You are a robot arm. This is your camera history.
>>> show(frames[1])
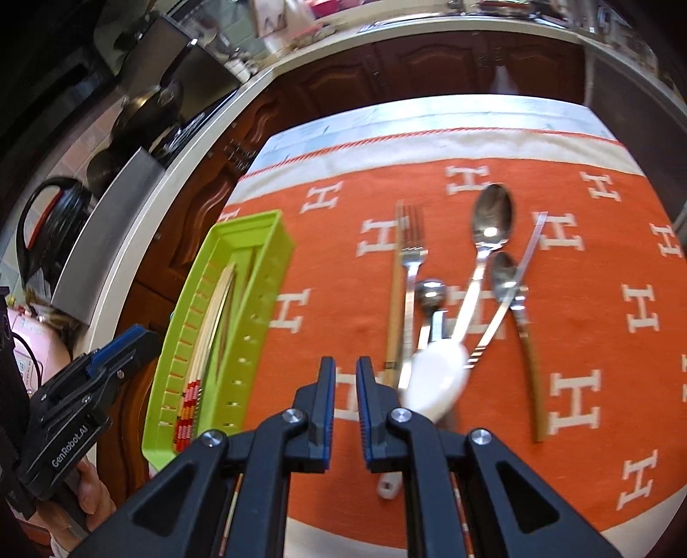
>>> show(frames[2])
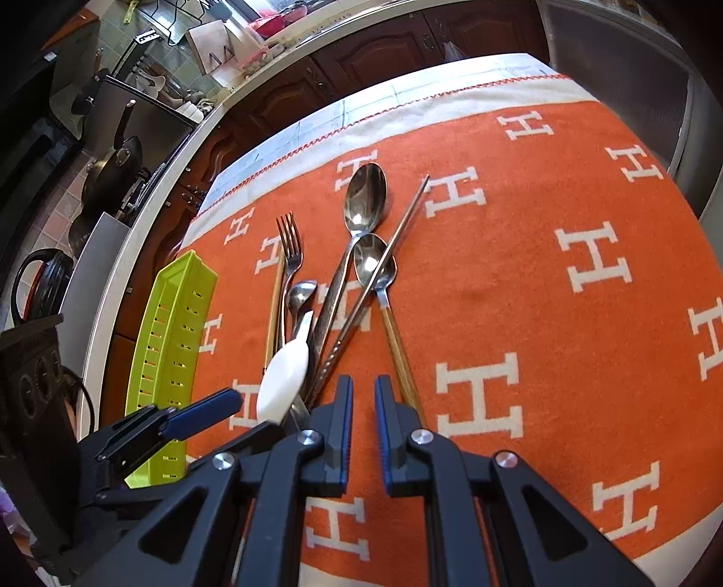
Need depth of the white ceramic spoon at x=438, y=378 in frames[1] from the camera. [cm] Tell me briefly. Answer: 14.9cm, roughly.
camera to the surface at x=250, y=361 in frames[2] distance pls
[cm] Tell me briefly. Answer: It's 21.9cm away.
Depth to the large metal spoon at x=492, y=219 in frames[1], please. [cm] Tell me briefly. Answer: 19.2cm or so.
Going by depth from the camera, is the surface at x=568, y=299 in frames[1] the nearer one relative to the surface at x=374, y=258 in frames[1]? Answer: Yes.
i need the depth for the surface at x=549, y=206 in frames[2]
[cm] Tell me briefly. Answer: Depth: 14.6cm.
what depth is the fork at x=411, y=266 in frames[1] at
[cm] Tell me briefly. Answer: Approximately 21.9cm.
